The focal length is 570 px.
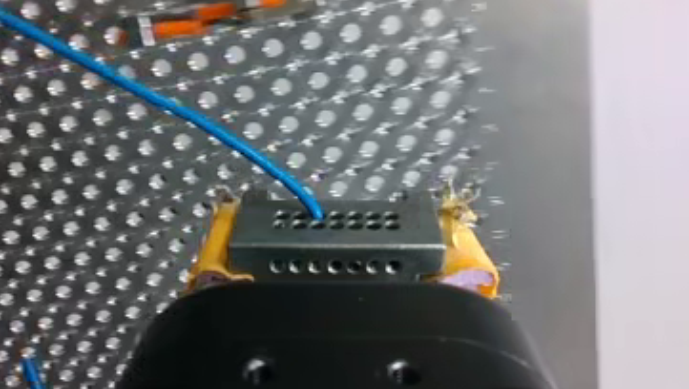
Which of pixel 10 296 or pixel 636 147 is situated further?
pixel 10 296

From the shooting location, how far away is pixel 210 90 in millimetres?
299

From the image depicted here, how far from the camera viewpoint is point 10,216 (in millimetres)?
335

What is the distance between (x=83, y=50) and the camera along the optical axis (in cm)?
29.6

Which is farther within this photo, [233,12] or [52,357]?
[52,357]

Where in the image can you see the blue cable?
(149, 98)

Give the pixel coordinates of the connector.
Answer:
[333,239]

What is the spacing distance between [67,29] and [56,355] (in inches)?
8.26

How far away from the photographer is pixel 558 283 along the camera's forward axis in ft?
1.067

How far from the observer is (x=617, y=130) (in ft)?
0.997

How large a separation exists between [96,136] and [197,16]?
90mm

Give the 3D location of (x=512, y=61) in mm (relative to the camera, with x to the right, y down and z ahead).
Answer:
(82, -65, 282)

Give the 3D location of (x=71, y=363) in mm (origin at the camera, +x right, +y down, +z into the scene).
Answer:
(-178, 110, 372)

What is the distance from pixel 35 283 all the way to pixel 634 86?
36.0 cm

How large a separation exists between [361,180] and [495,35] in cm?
10.0

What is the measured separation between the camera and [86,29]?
0.954 ft

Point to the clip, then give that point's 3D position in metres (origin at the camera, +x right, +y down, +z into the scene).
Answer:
(218, 14), at (-0.063, -0.090, 0.284)

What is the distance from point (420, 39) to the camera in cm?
28.1

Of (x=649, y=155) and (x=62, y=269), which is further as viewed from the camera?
(x=62, y=269)

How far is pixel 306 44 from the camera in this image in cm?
28.6
